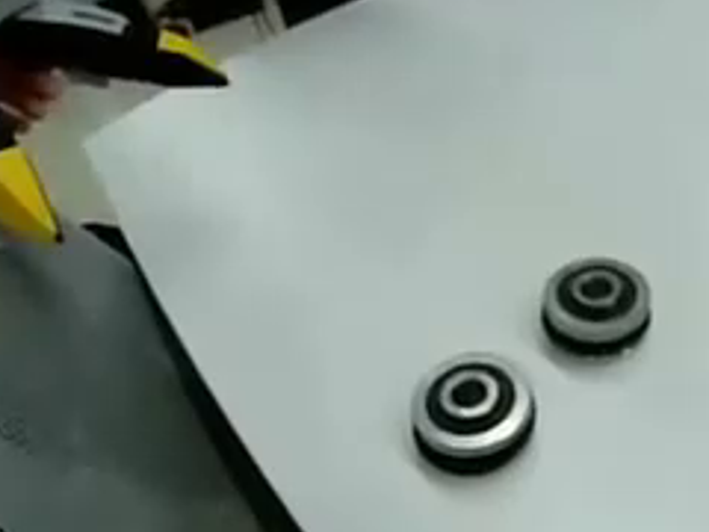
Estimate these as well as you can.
Question: Before I pick it up, is the small round metal wheel @ (471,415) wider than 1 inch? Yes or no?
Answer: yes

Question: What depth does the camera see the small round metal wheel @ (471,415) at? Round it.
Answer: 8 inches

